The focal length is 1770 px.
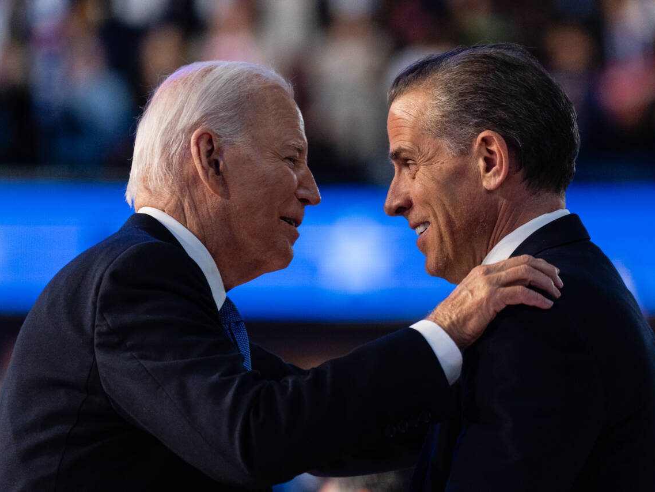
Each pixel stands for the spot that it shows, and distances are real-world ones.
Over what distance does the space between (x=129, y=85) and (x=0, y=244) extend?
2445mm

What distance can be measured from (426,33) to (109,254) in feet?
38.9

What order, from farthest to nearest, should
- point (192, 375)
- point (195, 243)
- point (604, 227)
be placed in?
point (604, 227)
point (195, 243)
point (192, 375)

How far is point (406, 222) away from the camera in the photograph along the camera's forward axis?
13.7 metres

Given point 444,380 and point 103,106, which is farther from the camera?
point 103,106

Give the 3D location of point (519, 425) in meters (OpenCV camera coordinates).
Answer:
(0.39, 0.36, 3.55)

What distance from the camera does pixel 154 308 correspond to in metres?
3.89

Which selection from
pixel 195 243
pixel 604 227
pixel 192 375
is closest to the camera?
pixel 192 375

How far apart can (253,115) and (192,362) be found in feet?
4.06

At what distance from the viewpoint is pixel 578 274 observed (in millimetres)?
3939

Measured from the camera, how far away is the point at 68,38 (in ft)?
51.8

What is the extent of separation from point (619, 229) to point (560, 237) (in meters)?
9.30

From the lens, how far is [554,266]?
13.0 ft

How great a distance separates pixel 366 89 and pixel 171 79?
10.5 metres

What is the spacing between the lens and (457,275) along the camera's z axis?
4.76m

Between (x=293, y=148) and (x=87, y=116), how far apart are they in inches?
413

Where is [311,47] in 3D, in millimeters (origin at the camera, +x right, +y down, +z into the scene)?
(-144, -1776, 15781)

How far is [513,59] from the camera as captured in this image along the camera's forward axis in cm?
434

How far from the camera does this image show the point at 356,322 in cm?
1382

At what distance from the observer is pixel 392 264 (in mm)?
13624

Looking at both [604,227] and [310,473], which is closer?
[310,473]

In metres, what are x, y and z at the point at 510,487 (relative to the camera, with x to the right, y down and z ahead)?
(0.37, 0.48, 3.54)

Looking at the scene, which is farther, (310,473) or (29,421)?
(310,473)
